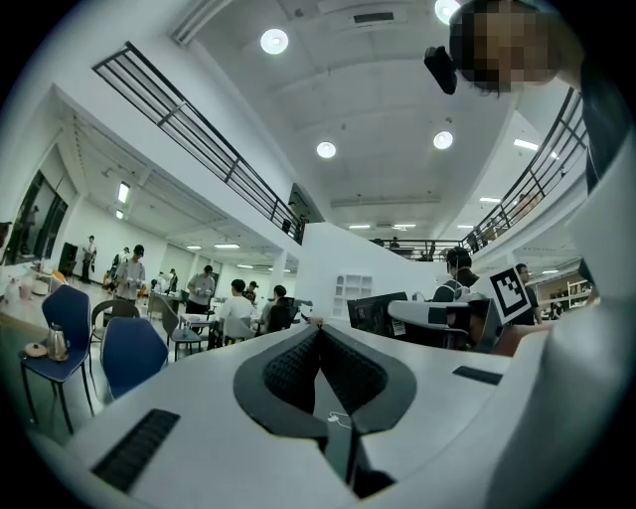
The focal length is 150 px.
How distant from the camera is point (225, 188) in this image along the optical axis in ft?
8.256

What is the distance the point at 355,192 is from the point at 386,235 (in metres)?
4.203

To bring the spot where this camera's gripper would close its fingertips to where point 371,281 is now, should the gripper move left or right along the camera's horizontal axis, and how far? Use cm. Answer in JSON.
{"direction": "right", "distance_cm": 149.7}

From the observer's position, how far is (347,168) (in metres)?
5.575

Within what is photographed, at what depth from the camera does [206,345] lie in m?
2.187

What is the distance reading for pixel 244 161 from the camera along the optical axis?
3033 mm

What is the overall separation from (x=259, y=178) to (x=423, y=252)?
269.02 inches

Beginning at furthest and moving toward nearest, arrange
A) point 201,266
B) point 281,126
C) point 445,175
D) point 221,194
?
point 201,266
point 445,175
point 281,126
point 221,194

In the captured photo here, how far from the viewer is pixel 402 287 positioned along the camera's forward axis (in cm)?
387.9

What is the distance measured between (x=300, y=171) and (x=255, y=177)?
212.2 cm

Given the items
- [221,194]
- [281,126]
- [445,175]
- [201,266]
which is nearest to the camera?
[221,194]

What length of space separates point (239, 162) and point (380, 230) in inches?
333.96

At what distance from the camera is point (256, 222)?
11.160ft

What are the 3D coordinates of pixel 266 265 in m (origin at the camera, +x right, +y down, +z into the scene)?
(-2.818, 0.678, 7.856)

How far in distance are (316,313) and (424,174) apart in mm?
6782

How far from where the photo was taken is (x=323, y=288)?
462.7cm

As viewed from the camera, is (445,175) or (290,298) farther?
(445,175)

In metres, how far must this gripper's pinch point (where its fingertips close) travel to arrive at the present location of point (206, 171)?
3.195

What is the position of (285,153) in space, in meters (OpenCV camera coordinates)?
(-1.067, -3.202, 4.251)

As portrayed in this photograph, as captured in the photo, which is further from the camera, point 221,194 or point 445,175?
point 445,175

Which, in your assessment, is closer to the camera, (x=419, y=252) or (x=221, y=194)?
(x=221, y=194)

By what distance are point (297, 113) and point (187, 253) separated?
795.3cm

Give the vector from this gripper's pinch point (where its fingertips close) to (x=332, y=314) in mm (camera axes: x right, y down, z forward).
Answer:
(386, 1758, 4138)

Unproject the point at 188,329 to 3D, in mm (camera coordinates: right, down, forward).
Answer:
(-1774, 1036, 1532)

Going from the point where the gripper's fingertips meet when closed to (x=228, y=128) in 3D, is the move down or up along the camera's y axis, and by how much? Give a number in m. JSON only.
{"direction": "up", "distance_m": 2.915}

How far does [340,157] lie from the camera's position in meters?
5.113

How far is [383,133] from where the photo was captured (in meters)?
3.958
